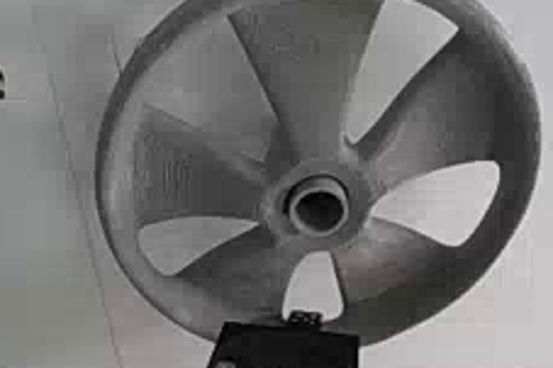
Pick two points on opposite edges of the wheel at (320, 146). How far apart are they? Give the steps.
Actual size ≈ 25.6 cm
Opposite edges: (101, 139), (537, 153)
Apparent size = sqrt((537 - 101)^2 + (153 - 139)^2) = 436 px
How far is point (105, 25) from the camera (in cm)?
38.2
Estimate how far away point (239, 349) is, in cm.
32.4
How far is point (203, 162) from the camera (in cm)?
33.5
